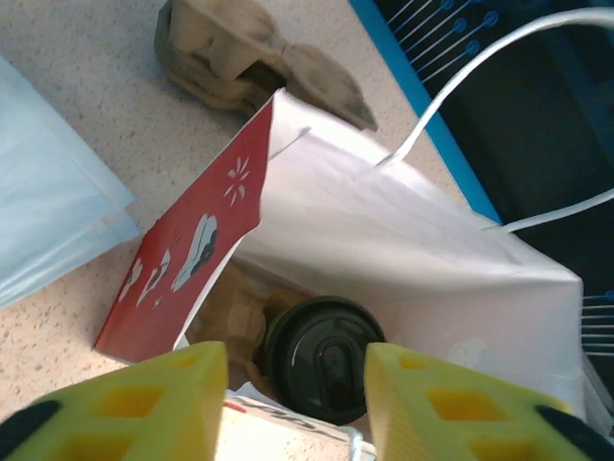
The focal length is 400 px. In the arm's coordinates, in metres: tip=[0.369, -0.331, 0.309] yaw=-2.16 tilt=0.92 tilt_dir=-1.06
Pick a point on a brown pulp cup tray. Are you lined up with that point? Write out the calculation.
Brown pulp cup tray: pixel (222, 48)
Spot straight below the gripper: (123, 349)
Offset right in the picture ≈ 0.029 m
Offset up in the picture ≈ 0.231 m
Picture right, in the arm's axes = (cos(yaw), sin(yaw)) = (cos(-2.16), sin(-2.16)) = (-0.556, -0.831)
Picture up, in the arm's axes = (-sin(yaw), cos(yaw)) = (0.831, -0.556)
Move = offset right × picture right + offset up × picture up = 0.029 × (-0.556, -0.831) + 0.231 × (0.831, -0.556) = (0.176, -0.153) m
New position = tip + move = (0.369, -0.331) + (0.176, -0.153) = (0.545, -0.484) m
Distance to move = √(0.176² + (-0.153)²) = 0.233 m
Lined up (within 0.02 m)? 0.233 ≥ 0.02, so no
